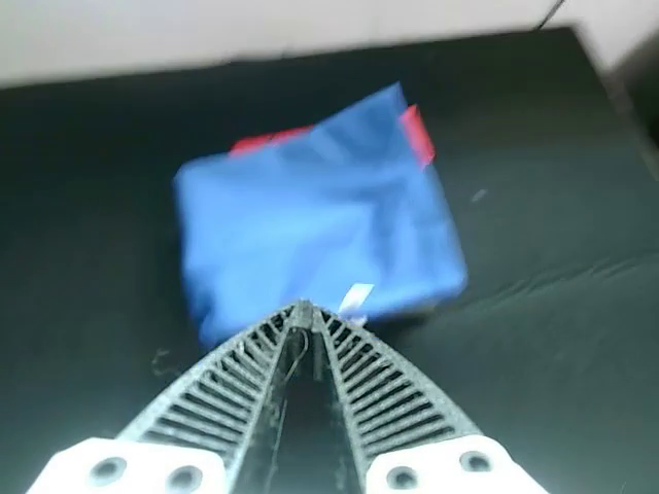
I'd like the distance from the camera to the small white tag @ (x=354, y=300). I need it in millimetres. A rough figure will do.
Its depth is about 329mm.
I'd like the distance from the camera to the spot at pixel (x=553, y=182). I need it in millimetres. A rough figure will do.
Its depth is about 454mm.
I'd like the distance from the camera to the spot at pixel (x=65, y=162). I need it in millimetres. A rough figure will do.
Its depth is about 433mm.
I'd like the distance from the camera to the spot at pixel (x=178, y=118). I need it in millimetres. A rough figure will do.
Its depth is about 462mm.
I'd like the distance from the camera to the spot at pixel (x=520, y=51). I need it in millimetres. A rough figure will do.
Its depth is about 528mm.
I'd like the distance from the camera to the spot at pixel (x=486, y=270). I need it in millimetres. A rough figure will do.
Its depth is about 409mm.
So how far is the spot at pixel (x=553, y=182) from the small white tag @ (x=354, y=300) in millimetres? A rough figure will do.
I'd say 256mm.
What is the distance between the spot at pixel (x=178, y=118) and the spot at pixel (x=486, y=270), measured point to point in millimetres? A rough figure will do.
Around 324mm, point to point.
